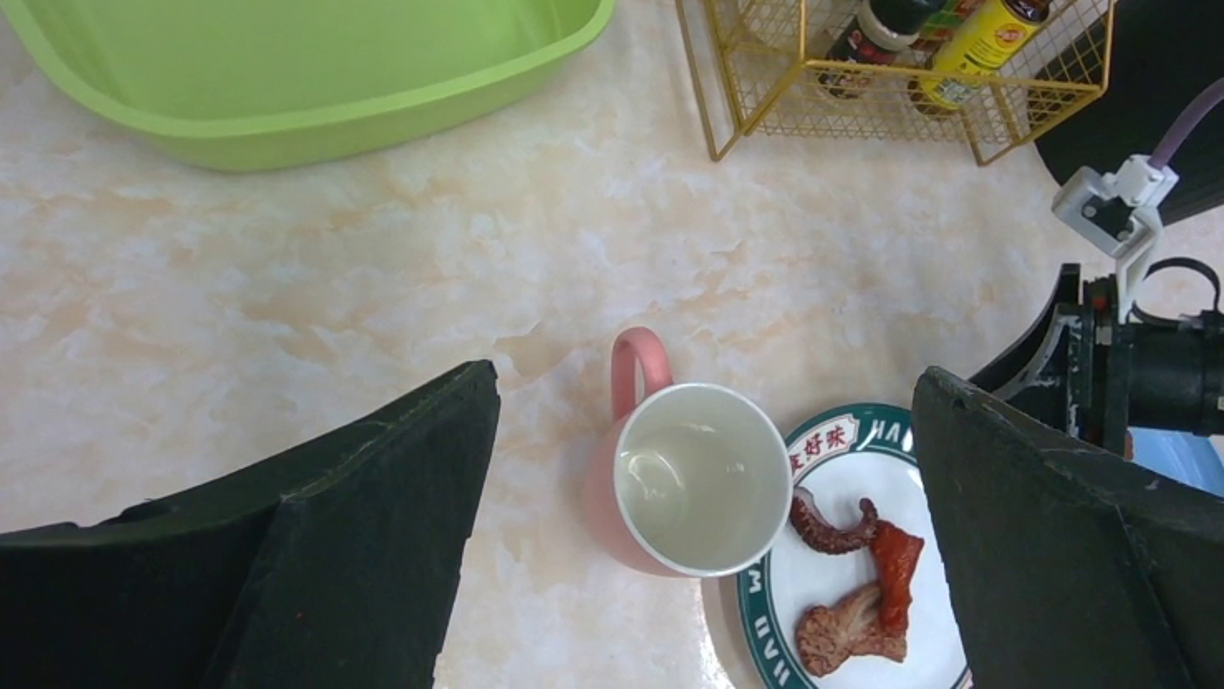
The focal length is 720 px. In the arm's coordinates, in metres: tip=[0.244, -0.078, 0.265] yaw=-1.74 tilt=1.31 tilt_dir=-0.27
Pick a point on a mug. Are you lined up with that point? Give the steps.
Mug: at (699, 477)
Going straight down, the gripper lands at: (515, 518)
Offset right in the image ≈ 0.087 m
Offset up in the image ≈ 0.021 m
Image right, in the arm's axes = (cos(yaw), sin(yaw)) = (cos(-1.74), sin(-1.74)) = (-0.168, -0.986)
Image up, in the arm's axes = (-sin(yaw), cos(yaw)) = (0.986, -0.168)
Move = offset right × image right + offset up × image up = 0.087 × (-0.168, -0.986) + 0.021 × (0.986, -0.168) = (0.006, -0.089) m
Target = tip + move = (0.244, -0.078) + (0.006, -0.089) = (0.250, -0.167) m
Length of the move = √(0.006² + (-0.089)²) = 0.089 m
Lined up (within 0.02 m)? 0.089 ≥ 0.02, so no
